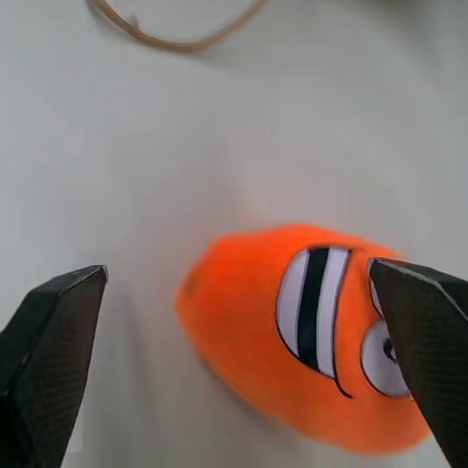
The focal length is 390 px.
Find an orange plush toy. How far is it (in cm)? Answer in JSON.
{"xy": [276, 307], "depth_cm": 11.0}
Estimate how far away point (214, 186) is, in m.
0.15
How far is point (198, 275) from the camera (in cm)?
13.2
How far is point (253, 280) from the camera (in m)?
0.12
